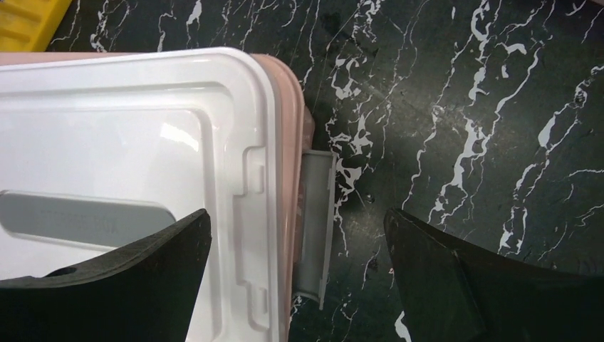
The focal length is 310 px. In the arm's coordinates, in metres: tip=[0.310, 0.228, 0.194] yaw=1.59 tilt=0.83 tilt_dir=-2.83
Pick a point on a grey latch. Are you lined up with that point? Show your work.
Grey latch: pixel (311, 268)
Spot straight below the gripper: (324, 196)
Offset right in the image: about -0.009 m
Offset up in the image: about -0.052 m
Image right, in the arm's axes = (cos(yaw), sin(yaw)) = (cos(1.59), sin(1.59)) = (-0.019, 1.000)
Image up, in the arm's axes = (-sin(yaw), cos(yaw)) = (-1.000, -0.019)
Move = offset right * image right + offset up * image up = -0.009 * (-0.019, 1.000) + (-0.052) * (-1.000, -0.019) = (0.052, -0.008) m
Target = tip + move = (0.310, 0.228) + (0.052, -0.008) = (0.362, 0.220) m
Length of the move = sqrt(0.052^2 + (-0.008)^2) = 0.053 m
Lined up (within 0.02 m)? 0.053 >= 0.02, so no
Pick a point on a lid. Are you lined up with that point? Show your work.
Lid: pixel (141, 128)
Spot straight below the gripper: (324, 196)
Offset right in the image: about -0.108 m
Offset up in the image: about 0.045 m
Image right, in the arm's axes = (cos(yaw), sin(yaw)) = (cos(1.59), sin(1.59)) = (-0.019, 1.000)
Image up, in the arm's axes = (-sin(yaw), cos(yaw)) = (-1.000, -0.019)
Move = offset right * image right + offset up * image up = -0.108 * (-0.019, 1.000) + 0.045 * (-1.000, -0.019) = (-0.043, -0.109) m
Target = tip + move = (0.310, 0.228) + (-0.043, -0.109) = (0.267, 0.119) m
Length of the move = sqrt((-0.043)^2 + (-0.109)^2) = 0.117 m
Lined up (within 0.02 m)? 0.117 >= 0.02, so no
